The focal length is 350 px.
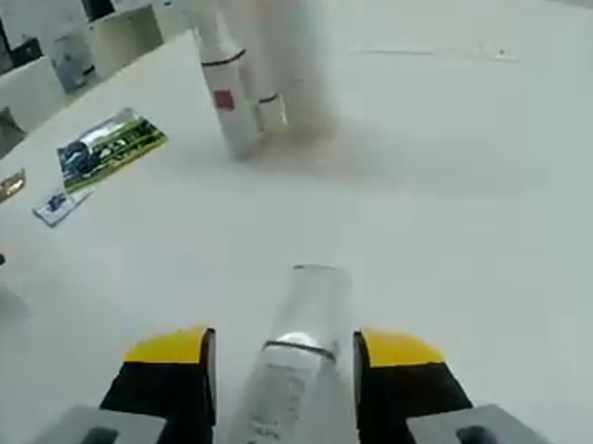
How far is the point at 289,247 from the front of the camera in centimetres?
19.9

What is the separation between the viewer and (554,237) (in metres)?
0.163

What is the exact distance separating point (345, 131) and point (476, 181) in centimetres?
11.6

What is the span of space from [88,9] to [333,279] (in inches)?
154.97

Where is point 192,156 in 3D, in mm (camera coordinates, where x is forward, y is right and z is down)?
(293, -90, -56)

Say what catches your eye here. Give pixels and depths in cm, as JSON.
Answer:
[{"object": "red-collared bottle", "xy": [292, 48], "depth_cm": 23.0}, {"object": "small pump bottle", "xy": [231, 93], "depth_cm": 23.6}]

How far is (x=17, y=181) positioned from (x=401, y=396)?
18.53 inches

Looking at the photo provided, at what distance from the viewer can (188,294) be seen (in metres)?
0.185

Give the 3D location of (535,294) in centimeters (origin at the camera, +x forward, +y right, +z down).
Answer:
(14.4, 11.9, 4.0)

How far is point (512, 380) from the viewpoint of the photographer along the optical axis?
119mm

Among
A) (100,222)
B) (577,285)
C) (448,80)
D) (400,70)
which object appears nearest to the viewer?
(577,285)

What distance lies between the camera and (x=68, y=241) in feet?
0.781

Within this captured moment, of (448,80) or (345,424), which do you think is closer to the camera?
(345,424)

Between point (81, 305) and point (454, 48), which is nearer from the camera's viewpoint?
point (81, 305)

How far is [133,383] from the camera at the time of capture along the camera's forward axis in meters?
0.076

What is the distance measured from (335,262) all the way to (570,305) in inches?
5.10

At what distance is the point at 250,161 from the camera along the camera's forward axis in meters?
0.270

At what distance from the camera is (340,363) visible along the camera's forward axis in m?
0.141
